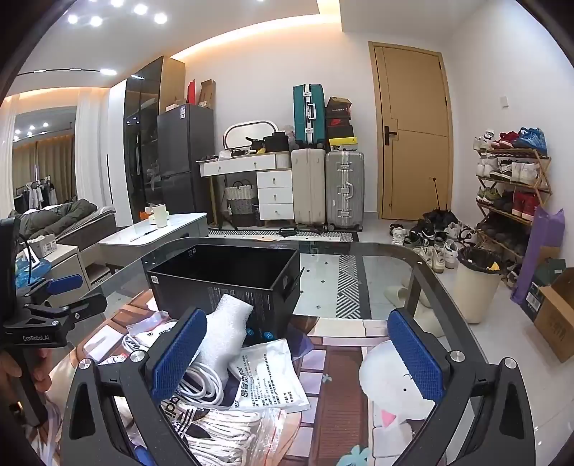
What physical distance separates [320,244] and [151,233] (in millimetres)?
988

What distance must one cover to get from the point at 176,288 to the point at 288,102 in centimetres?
247.5

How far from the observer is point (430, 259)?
1191 mm

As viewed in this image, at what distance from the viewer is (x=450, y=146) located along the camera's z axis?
1854 millimetres

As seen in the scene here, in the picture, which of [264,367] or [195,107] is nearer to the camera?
[264,367]

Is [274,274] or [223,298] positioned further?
[274,274]

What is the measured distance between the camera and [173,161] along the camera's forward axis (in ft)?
6.678

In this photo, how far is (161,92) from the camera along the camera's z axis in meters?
1.768

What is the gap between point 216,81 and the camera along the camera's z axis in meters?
2.046

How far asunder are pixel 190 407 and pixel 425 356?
166 millimetres

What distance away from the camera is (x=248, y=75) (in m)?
1.976

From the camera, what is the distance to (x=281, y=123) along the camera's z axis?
2168mm

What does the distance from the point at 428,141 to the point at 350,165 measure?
1.110m

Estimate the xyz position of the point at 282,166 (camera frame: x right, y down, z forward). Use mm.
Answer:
(-137, -754, 1939)

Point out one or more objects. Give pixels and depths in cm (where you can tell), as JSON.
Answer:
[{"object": "box", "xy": [230, 279]}, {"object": "foam roll", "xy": [226, 322], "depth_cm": 17.4}, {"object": "white printed pouch", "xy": [269, 373], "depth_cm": 18.0}]

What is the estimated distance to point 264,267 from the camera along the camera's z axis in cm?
31.4

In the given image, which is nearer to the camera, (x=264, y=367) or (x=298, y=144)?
(x=264, y=367)

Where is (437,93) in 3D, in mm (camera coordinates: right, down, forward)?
(1578, -1757, 1644)
